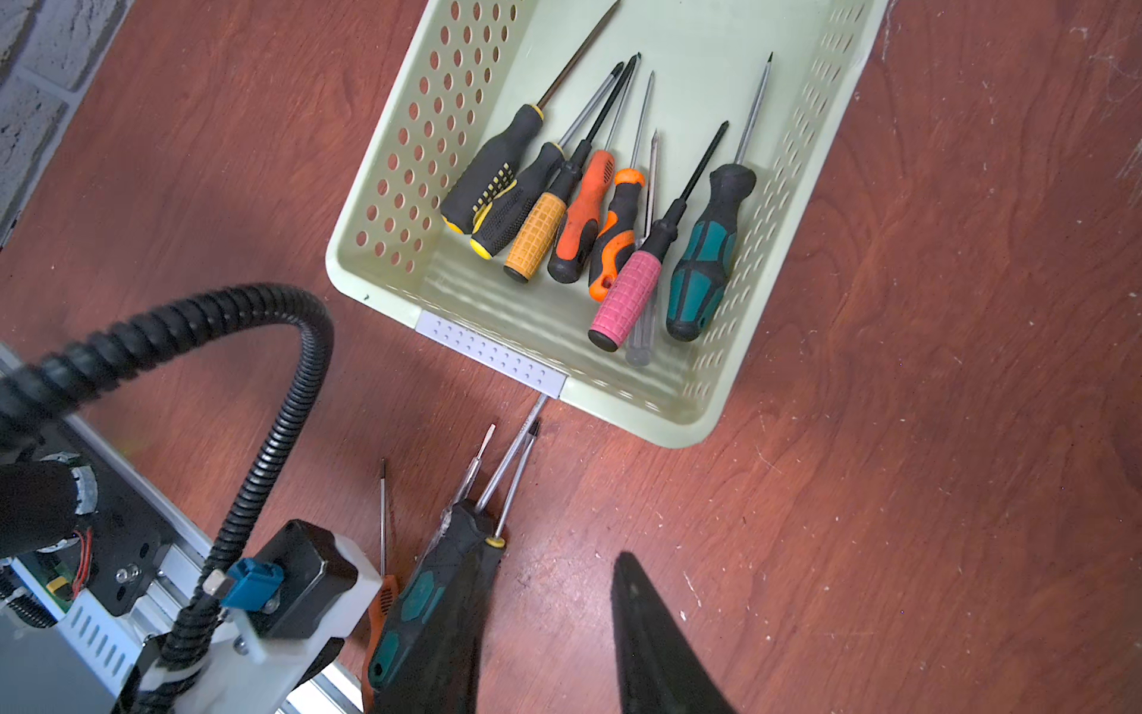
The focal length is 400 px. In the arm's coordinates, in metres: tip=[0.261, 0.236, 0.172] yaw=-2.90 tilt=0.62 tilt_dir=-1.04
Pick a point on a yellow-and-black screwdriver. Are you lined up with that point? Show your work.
Yellow-and-black screwdriver: pixel (489, 172)
Spot straight below the gripper: (596, 464)
Offset right in the picture: about -0.066 m
Offset up in the picture: about 0.180 m
Picture right, in the arm's axes = (cos(yaw), sin(yaw)) = (cos(-2.90), sin(-2.90)) = (-0.971, -0.239)
Picture up, in the arm's axes = (-sin(yaw), cos(yaw)) = (0.239, -0.971)
Move = offset right * picture right + offset up * picture up = -0.066 * (-0.971, -0.239) + 0.180 * (0.239, -0.971) = (0.107, -0.159) m
Target = tip + move = (0.261, 0.236) + (0.107, -0.159) = (0.368, 0.077) m
Distance to move = sqrt(0.107^2 + (-0.159)^2) = 0.192 m
Lined up (within 0.02 m)? 0.192 >= 0.02, so no
